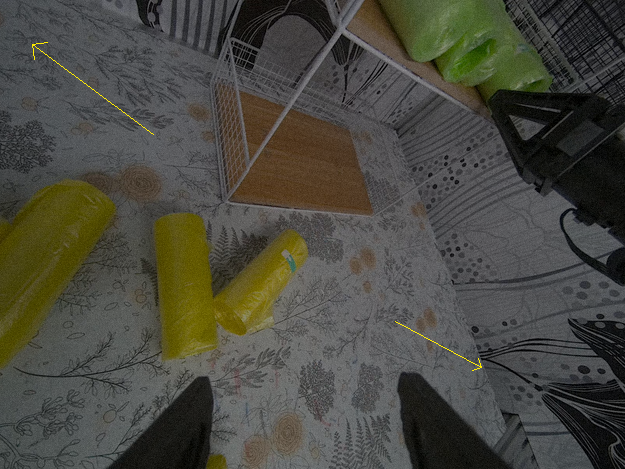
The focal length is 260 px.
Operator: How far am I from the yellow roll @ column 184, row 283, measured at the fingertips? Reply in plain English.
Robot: That's about 19.5 centimetres.
